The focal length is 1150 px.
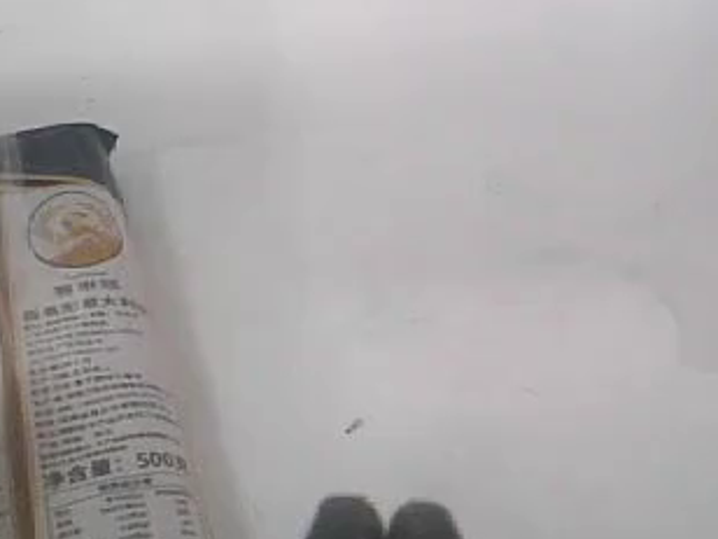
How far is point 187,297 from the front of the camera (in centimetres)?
40.9

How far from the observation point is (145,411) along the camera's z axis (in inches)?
12.92

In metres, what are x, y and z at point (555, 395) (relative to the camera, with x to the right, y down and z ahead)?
(0.062, 0.040, 0.359)

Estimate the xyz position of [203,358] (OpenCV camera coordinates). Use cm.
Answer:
(-5.1, 2.9, 38.2)

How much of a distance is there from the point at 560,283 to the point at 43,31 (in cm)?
32.5

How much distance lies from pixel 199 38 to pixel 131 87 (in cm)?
5.7

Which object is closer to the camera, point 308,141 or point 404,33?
point 308,141

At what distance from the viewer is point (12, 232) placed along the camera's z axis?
0.392m

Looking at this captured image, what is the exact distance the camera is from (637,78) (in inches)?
20.67

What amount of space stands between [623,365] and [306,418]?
10.3 cm

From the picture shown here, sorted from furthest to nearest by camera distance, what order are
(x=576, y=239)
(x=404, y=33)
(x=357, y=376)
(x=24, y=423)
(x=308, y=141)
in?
(x=404, y=33)
(x=308, y=141)
(x=576, y=239)
(x=357, y=376)
(x=24, y=423)

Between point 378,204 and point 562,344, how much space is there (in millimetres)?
107

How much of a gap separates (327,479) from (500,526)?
0.052 metres

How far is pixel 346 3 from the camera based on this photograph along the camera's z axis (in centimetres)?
60.6

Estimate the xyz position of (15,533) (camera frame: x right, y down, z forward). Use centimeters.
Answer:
(-8.7, 6.7, 29.3)

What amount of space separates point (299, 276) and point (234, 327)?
3.5 centimetres

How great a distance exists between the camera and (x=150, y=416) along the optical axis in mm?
327

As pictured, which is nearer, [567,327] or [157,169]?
[567,327]

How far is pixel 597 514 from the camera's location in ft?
1.049

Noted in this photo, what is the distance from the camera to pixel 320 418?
14.03 inches

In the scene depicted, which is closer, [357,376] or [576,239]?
[357,376]

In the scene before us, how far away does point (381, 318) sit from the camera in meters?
0.394

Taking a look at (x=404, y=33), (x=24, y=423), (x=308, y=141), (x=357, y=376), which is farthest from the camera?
(x=404, y=33)
